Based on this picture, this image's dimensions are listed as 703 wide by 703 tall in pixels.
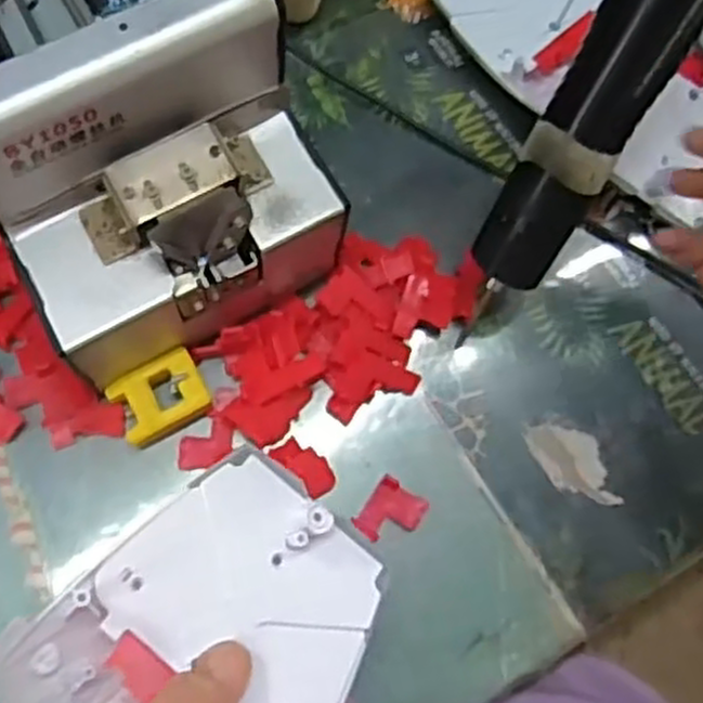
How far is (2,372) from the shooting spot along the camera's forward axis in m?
0.374

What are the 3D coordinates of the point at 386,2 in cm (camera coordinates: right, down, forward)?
(1.9, -19.1, 44.4)

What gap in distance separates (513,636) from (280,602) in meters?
0.138

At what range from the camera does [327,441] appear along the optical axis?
1.266ft

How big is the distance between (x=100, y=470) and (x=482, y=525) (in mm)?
168

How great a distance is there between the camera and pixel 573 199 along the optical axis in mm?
349

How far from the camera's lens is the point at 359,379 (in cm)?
38.1

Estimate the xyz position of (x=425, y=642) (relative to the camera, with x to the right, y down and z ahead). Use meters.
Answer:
(0.029, 0.119, 0.377)

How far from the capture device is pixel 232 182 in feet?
0.996

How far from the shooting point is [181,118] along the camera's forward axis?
313 millimetres

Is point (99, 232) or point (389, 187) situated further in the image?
point (389, 187)

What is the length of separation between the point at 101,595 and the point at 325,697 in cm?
7.6

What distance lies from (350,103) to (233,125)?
114mm

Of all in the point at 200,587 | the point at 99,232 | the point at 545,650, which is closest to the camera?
the point at 200,587

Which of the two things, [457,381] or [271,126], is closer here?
[271,126]

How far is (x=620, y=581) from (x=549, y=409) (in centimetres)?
7.6

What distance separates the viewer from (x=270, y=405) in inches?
14.81

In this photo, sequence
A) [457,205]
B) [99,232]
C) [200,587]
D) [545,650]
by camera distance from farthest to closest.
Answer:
[457,205] > [545,650] > [99,232] > [200,587]

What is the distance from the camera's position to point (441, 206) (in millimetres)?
421

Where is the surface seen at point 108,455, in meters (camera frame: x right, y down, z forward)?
(-0.107, 0.044, 0.374)

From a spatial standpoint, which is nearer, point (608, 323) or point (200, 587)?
point (200, 587)

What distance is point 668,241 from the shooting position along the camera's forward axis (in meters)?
0.373

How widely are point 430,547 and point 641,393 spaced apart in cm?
12.1
